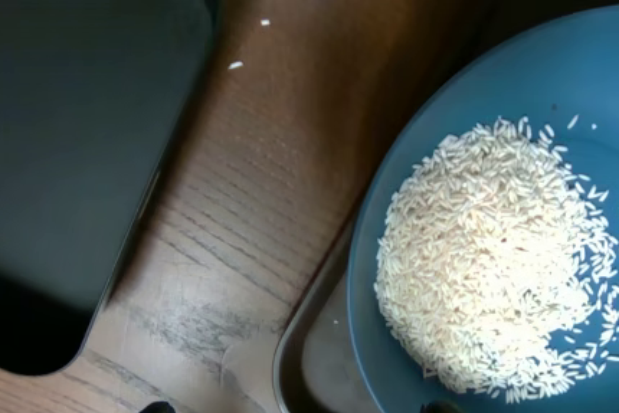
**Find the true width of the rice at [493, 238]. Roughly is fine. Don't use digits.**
Eleven centimetres

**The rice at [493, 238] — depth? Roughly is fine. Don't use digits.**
Twenty-one centimetres

